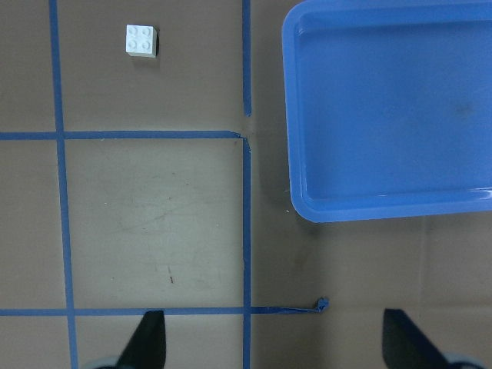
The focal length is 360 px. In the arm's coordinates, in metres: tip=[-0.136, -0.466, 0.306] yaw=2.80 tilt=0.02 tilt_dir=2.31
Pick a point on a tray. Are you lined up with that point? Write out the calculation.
Tray: at (388, 82)
Spot straight below the gripper: (254, 202)
Error right in the picture ≈ 0.173 m
Error up in the picture ≈ 0.152 m
Picture right, in the arm's axes = (cos(yaw), sin(yaw)) = (cos(2.80), sin(2.80)) = (-0.942, 0.335)
Picture up, in the arm's axes = (-sin(yaw), cos(yaw)) = (-0.335, -0.942)
Move = error right · picture right + error up · picture up = 0.173 · (-0.942, 0.335) + 0.152 · (-0.335, -0.942) = (-0.214, -0.085) m
Goal = tip + move = (-0.136, -0.466) + (-0.214, -0.085) = (-0.350, -0.551) m
Distance to move = √((-0.214)² + (-0.085)²) = 0.230 m
Lined up (within 0.02 m)? 0.230 ≥ 0.02, so no
